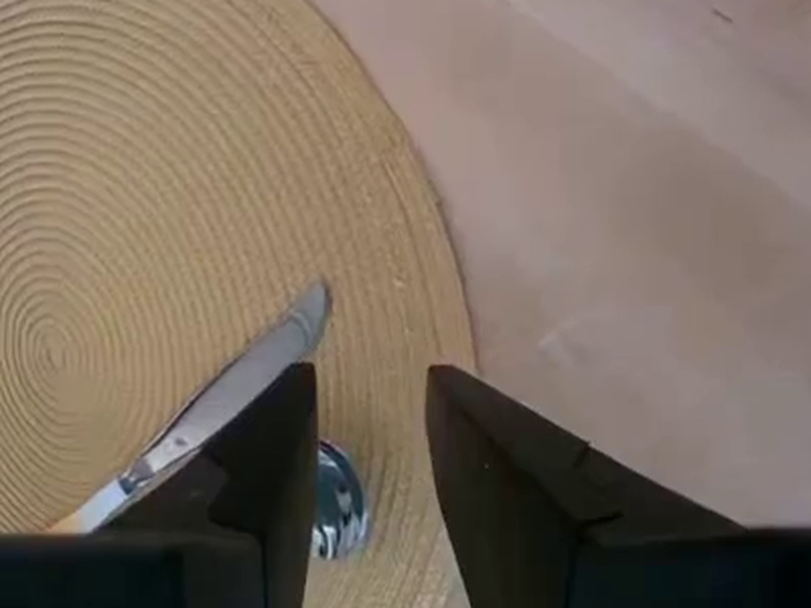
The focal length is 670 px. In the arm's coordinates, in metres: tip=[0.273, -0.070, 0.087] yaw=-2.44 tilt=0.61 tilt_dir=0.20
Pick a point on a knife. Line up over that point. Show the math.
Knife: pixel (286, 343)
Going straight down, the gripper lands at: (524, 327)
Error right in the picture ≈ -0.080 m
Error up in the picture ≈ -0.011 m
Picture right, in the arm's axes = (cos(yaw), sin(yaw)) = (cos(-2.44), sin(-2.44)) = (-0.764, -0.645)
Picture up, in the arm's axes = (-sin(yaw), cos(yaw)) = (0.645, -0.764)
Move = error right × picture right + error up × picture up = -0.080 × (-0.764, -0.645) + (-0.011) × (0.645, -0.764) = (0.054, 0.060) m
New position = tip + move = (0.273, -0.070) + (0.054, 0.060) = (0.327, -0.010) m
Distance to move = √(0.054² + 0.060²) = 0.081 m
Lined up before moving (within 0.02 m)? 0.081 ≥ 0.02, so no
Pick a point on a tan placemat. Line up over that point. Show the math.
Tan placemat: pixel (132, 157)
Going straight down, the gripper lands at: (524, 327)
Error right in the picture ≈ -0.148 m
Error up in the picture ≈ 0.056 m
Picture right, in the arm's axes = (cos(yaw), sin(yaw)) = (cos(-2.44), sin(-2.44)) = (-0.764, -0.645)
Picture up, in the arm's axes = (-sin(yaw), cos(yaw)) = (0.645, -0.764)
Move = error right × picture right + error up × picture up = -0.148 × (-0.764, -0.645) + 0.056 × (0.645, -0.764) = (0.149, 0.053) m
New position = tip + move = (0.273, -0.070) + (0.149, 0.053) = (0.422, -0.017) m
Distance to move = √(0.149² + 0.053²) = 0.158 m
Lined up before moving (within 0.02 m)? 0.158 ≥ 0.02, so no
